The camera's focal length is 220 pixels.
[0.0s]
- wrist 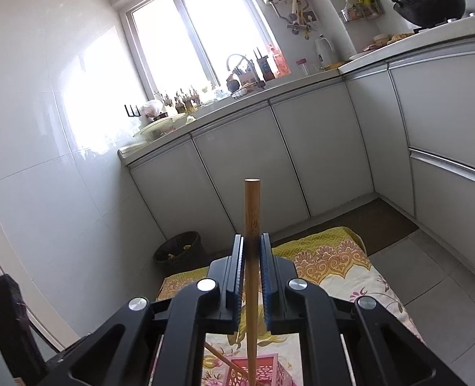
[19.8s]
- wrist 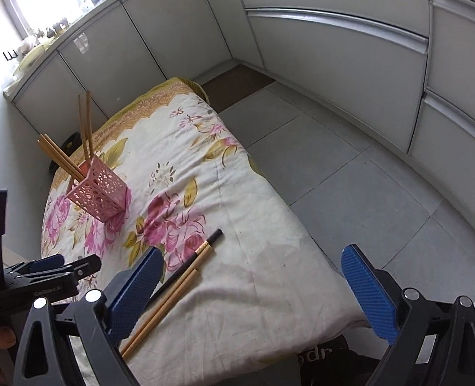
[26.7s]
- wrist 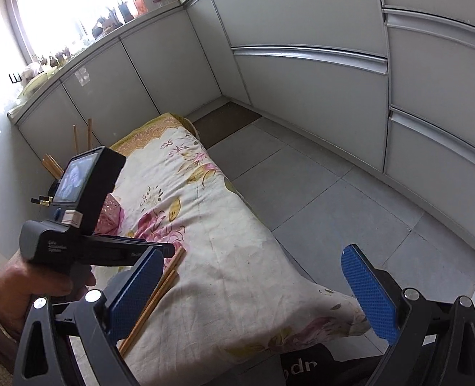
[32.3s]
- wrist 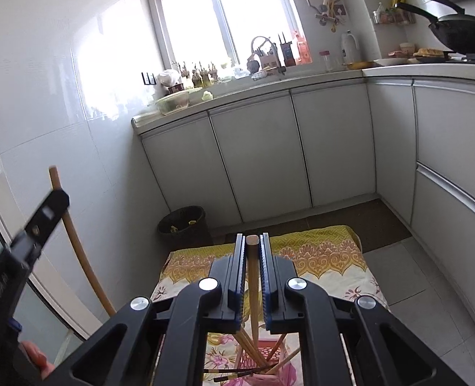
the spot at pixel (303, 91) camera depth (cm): 92.8
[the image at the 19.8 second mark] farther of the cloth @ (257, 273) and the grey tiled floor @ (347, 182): grey tiled floor
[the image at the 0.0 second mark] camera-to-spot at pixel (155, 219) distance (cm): 118.2
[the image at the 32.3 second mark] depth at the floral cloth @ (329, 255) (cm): 55.3
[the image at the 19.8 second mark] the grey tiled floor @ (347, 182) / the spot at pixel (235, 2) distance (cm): 83.9
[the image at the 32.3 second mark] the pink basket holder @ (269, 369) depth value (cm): 27.7
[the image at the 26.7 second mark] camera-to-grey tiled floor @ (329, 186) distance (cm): 67.9
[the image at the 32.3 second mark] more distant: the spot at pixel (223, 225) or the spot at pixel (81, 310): spot at pixel (223, 225)
